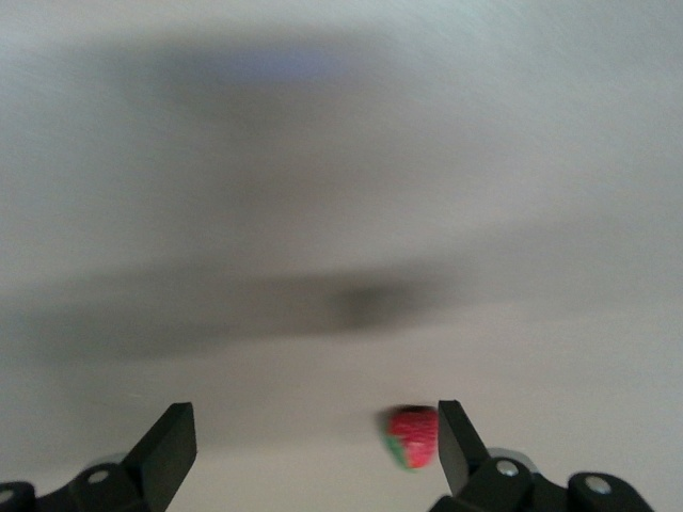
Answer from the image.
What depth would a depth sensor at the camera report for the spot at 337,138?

Approx. 17.5 centimeters.

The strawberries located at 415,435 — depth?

Approx. 23.3 centimeters.

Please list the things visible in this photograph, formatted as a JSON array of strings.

["red and green strawberry-like object", "two black gripper fingers", "smooth pale grey surface"]

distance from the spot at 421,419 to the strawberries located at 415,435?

Approx. 1.0 centimeters.

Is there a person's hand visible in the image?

No, there is no person's hand visible in the image.

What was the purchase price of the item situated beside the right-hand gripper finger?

Its price cannot be determined from the photo.

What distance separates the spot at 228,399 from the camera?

Approx. 24.3 centimeters.

